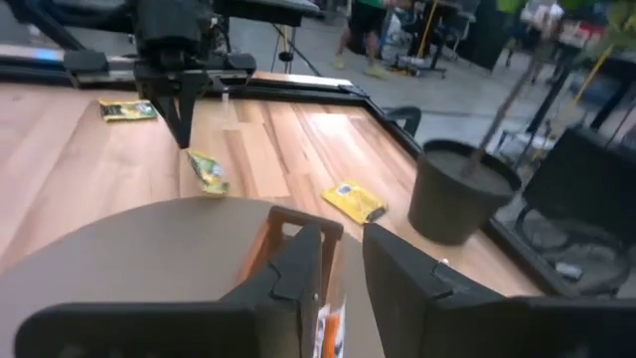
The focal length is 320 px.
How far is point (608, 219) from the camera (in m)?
1.82
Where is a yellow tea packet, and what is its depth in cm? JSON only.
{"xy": [348, 195], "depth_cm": 43.8}
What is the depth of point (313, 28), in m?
5.41
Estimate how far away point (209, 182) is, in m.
0.40
